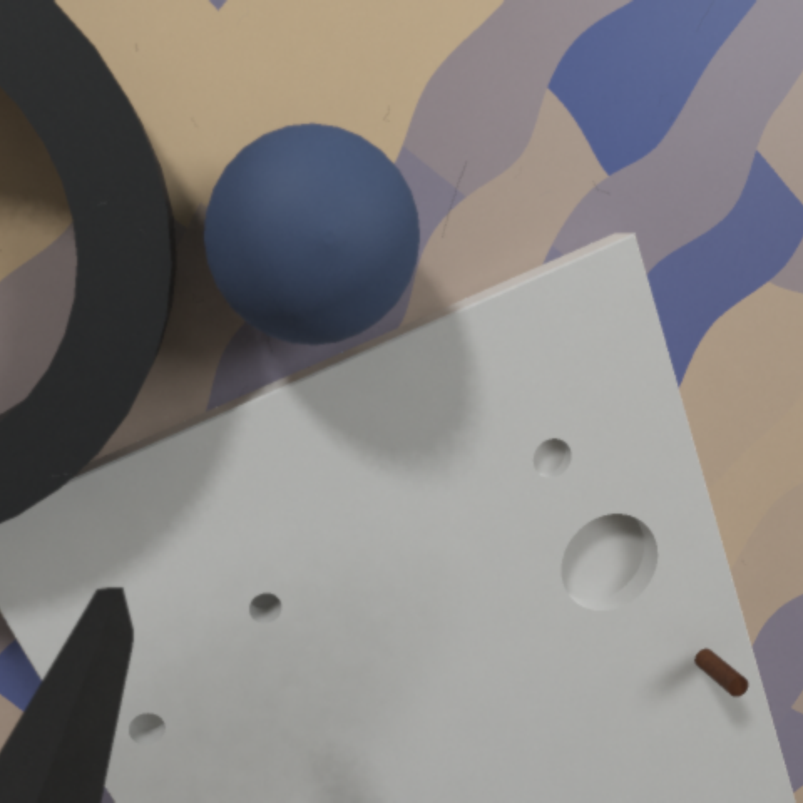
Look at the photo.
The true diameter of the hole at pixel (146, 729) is 0.8 cm.
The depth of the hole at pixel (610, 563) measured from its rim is 0.6 cm.
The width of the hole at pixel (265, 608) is 0.7 cm.
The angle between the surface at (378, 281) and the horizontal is 37 degrees.
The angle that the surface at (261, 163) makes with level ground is 53 degrees.
